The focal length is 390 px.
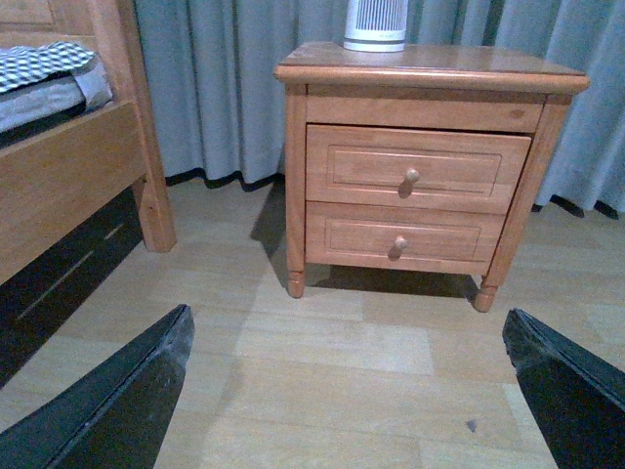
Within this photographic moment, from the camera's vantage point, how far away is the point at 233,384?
69.7 centimetres

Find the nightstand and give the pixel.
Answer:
(430,71)

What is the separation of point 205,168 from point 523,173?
36.54 inches

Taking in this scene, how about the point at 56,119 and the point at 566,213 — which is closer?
the point at 56,119

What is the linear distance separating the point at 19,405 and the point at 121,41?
66.4 centimetres

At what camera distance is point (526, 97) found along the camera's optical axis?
0.587m

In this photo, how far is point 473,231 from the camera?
714 mm

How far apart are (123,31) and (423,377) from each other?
84.4cm

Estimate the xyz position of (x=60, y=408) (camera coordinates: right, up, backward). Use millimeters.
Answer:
(-43, -29, -65)

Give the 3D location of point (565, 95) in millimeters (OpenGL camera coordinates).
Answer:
(381, 217, -579)

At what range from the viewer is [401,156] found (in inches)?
25.81

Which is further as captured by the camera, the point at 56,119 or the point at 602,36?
the point at 602,36

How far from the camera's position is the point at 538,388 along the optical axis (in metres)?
0.088

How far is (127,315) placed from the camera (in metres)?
0.844

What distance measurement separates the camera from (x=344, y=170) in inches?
26.75

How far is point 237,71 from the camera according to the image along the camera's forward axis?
108.7cm

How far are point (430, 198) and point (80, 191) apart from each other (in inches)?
24.13
